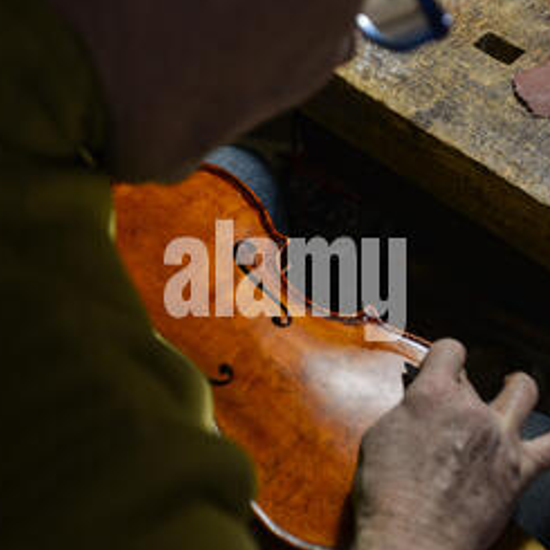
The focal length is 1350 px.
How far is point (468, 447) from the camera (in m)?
0.763
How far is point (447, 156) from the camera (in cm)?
86.0
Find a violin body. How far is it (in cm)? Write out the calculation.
Location: (268, 355)
Endpoints: (169, 189), (349, 530)
Size in pixels = sqrt((349 - 169)^2 + (530 - 189)^2) = 386 px
Real size ≈ 24.3 cm
Depth = focal length * real size / size in pixels = 1350 * 24.3 / 386 = 85.0 cm
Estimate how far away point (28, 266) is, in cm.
53.6
